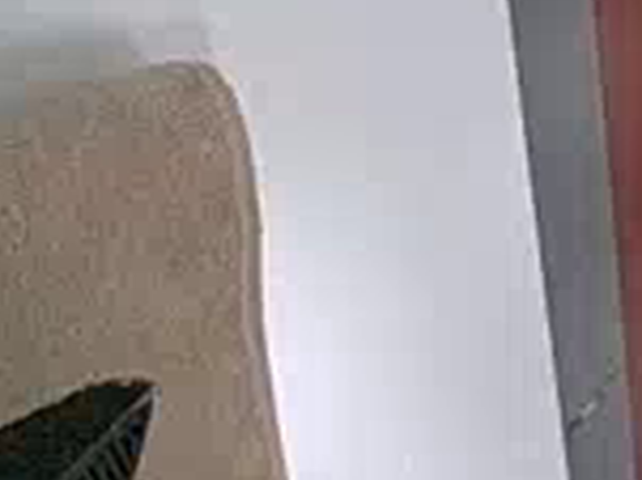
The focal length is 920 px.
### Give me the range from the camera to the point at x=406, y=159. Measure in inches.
17.7 inches.

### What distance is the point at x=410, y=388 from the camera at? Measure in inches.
18.5 inches.

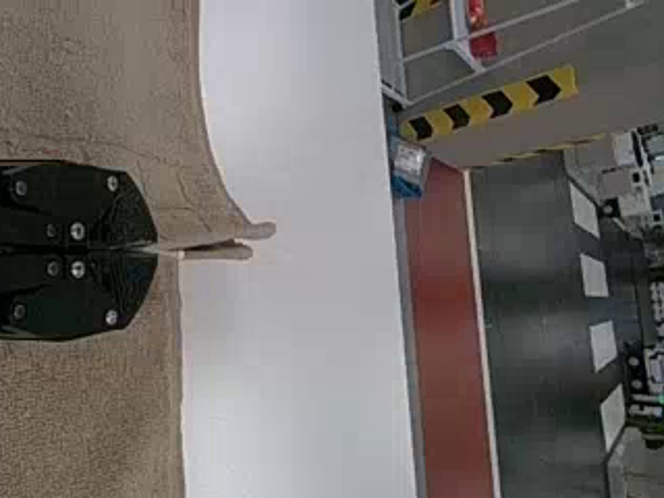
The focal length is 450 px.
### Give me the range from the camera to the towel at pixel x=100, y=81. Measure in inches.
9.7 inches.

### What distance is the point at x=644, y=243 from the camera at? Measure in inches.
439.8 inches.

